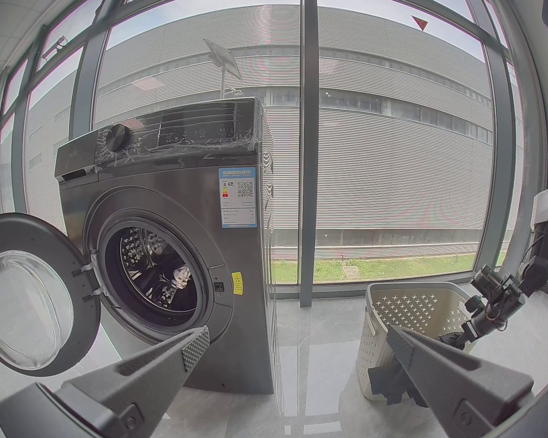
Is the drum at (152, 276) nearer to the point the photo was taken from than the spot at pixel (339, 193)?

yep

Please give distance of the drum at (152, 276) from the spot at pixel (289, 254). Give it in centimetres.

Just about 72 centimetres.

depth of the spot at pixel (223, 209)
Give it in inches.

Its depth is about 14 inches.

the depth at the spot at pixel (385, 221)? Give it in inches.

40 inches, roughly.

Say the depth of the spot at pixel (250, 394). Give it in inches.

I'd estimate 20 inches.

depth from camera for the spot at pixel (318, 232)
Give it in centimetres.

105 centimetres.

